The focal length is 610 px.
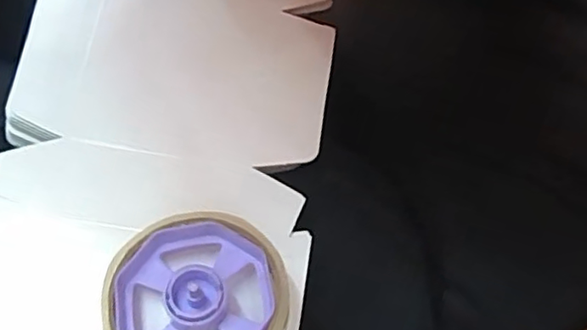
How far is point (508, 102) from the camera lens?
43.5 centimetres

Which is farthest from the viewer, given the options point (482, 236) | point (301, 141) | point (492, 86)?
point (492, 86)

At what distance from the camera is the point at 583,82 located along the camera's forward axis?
0.409 m

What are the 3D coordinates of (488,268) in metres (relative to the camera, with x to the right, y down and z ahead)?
(0.124, 0.066, 0.388)

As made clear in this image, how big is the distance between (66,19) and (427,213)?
0.891ft

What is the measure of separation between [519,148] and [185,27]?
0.235 meters

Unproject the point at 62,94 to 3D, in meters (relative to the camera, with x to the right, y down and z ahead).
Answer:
(-0.135, -0.041, 0.354)

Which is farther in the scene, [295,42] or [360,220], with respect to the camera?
[360,220]

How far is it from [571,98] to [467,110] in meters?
0.069

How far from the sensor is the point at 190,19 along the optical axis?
1.247 ft

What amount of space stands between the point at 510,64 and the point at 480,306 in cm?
17.6

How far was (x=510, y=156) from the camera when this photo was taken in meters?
0.420

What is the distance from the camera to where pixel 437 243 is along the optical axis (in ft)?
1.383

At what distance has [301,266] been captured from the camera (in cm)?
31.2

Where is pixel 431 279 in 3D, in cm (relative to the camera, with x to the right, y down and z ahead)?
(9.3, 7.7, 40.9)

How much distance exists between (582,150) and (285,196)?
0.640 ft

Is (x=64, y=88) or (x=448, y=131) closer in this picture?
(x=64, y=88)

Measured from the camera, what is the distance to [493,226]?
40.3 centimetres

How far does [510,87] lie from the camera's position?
0.437 meters

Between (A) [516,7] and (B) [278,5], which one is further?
(A) [516,7]

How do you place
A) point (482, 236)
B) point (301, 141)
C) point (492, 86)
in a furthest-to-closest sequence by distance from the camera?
point (492, 86)
point (482, 236)
point (301, 141)

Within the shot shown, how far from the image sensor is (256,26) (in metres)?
0.383

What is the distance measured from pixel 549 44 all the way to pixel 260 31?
203 mm
